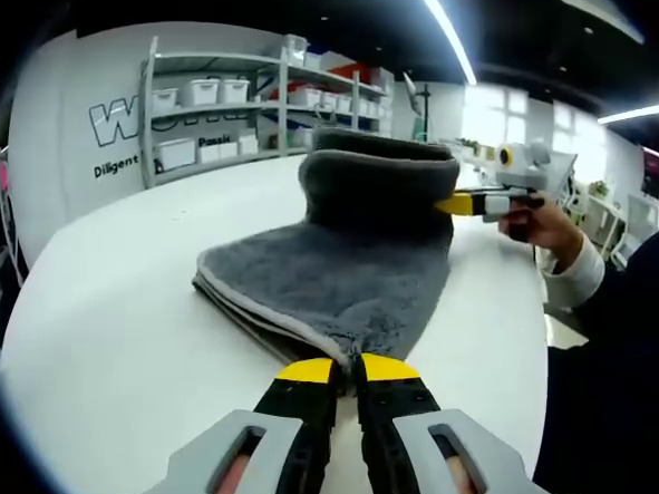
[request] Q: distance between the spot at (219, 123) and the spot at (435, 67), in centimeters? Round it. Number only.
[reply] 477
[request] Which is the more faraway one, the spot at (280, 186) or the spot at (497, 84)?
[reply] spot at (497, 84)
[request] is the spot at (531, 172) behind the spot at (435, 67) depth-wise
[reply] no
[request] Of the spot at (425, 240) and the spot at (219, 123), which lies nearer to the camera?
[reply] spot at (425, 240)
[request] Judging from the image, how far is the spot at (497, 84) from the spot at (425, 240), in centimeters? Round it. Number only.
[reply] 611
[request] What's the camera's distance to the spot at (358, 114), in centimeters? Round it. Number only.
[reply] 352
